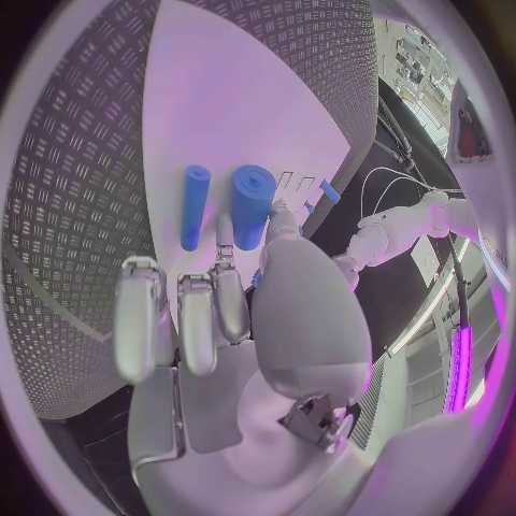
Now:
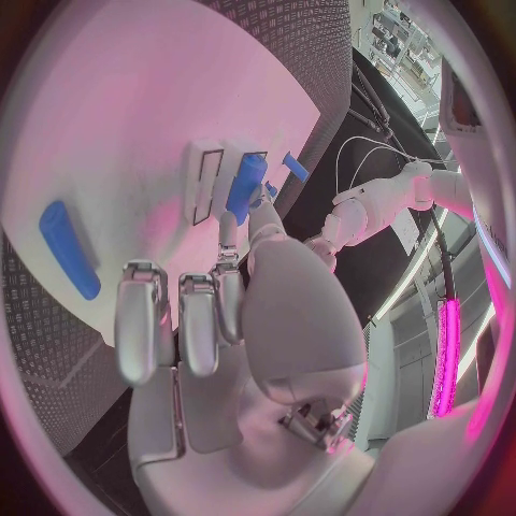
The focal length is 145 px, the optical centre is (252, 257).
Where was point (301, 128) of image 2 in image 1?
[335, 159]
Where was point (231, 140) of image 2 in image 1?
[293, 165]
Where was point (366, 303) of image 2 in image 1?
[383, 333]
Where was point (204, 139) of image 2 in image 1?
[280, 161]
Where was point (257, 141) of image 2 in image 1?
[306, 168]
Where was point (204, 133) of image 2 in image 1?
[281, 157]
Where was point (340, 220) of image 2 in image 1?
[363, 241]
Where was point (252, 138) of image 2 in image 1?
[303, 165]
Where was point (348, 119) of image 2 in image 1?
[374, 150]
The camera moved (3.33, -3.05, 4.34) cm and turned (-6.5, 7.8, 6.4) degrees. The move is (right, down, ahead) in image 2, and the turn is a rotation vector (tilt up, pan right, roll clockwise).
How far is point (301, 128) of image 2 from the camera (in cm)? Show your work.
In image 1: (335, 159)
Lens distortion: too large to triangulate
Estimated depth ≈ 19.7 cm
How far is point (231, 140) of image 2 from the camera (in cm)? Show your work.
In image 1: (293, 165)
Lens distortion: too large to triangulate
Estimated depth ≈ 10.1 cm
